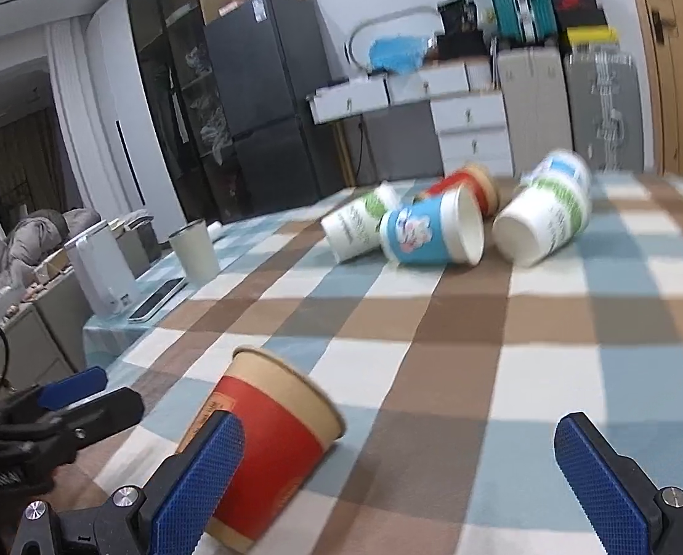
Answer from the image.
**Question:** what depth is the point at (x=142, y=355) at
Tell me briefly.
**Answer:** The camera sees the point at (x=142, y=355) at a depth of 0.395 meters.

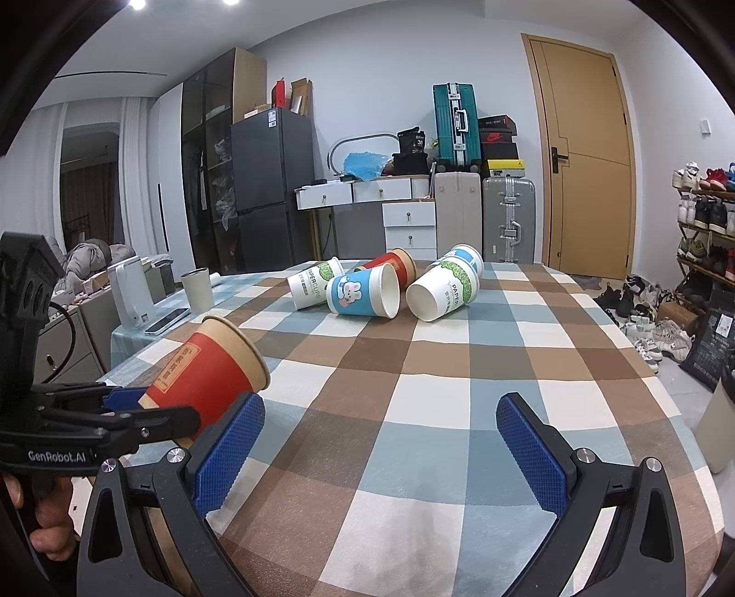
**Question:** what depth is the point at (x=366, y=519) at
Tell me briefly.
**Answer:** The camera sees the point at (x=366, y=519) at a depth of 0.138 meters.

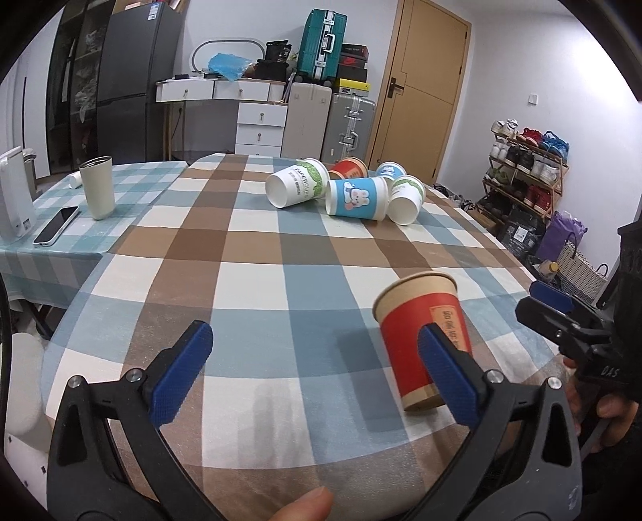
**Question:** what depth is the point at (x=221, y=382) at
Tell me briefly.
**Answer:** The camera sees the point at (x=221, y=382) at a depth of 0.157 meters.

